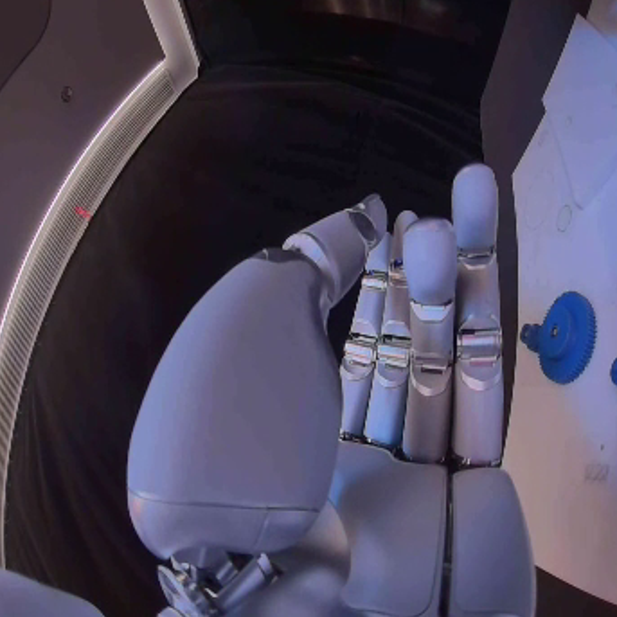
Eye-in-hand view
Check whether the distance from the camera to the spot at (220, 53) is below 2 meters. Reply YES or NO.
YES
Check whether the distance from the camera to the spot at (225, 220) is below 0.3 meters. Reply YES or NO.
NO
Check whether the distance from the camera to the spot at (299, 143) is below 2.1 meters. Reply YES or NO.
YES
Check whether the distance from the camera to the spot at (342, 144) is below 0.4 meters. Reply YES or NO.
NO
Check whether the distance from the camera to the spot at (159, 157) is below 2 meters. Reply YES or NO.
YES
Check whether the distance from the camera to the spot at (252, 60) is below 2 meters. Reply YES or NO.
YES
